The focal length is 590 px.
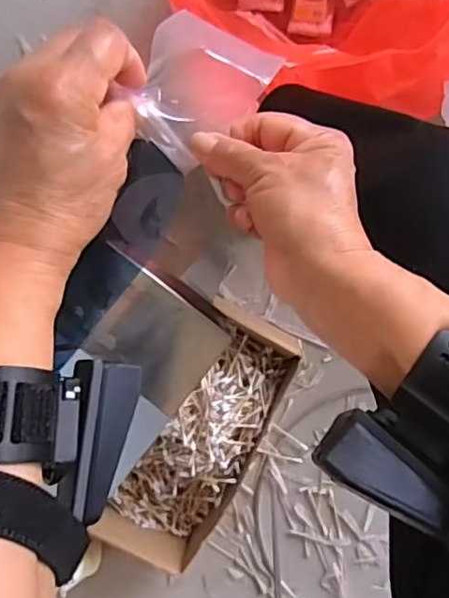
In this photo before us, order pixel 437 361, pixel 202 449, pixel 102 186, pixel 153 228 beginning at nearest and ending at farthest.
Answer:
1. pixel 437 361
2. pixel 102 186
3. pixel 153 228
4. pixel 202 449

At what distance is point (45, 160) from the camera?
0.256 metres

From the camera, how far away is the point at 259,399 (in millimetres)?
761

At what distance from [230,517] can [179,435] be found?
7.10 inches

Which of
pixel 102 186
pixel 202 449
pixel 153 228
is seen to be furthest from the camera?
pixel 202 449

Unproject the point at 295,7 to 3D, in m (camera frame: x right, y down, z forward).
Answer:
(0.090, -0.372, 0.710)

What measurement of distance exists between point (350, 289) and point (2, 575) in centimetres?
16.7

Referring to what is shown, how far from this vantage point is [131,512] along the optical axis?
83.0cm

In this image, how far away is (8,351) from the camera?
247 mm

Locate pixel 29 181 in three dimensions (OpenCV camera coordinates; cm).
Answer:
(-8.3, -5.1, 25.7)

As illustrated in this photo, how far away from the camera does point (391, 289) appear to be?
25.4 cm

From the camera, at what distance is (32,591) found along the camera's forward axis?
9.00 inches

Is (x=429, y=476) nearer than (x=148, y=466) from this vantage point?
Yes

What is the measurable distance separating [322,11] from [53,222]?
0.587m

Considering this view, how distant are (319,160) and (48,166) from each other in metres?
0.125

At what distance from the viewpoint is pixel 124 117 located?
30.0 cm

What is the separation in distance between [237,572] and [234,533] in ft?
0.181

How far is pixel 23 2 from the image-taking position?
29.40 inches

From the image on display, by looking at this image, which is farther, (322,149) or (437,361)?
(322,149)

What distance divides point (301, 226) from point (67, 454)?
14.2cm

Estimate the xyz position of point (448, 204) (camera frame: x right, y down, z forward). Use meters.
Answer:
(0.120, -0.050, 0.303)

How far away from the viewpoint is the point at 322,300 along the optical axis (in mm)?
270

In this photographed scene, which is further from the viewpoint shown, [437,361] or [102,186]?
[102,186]
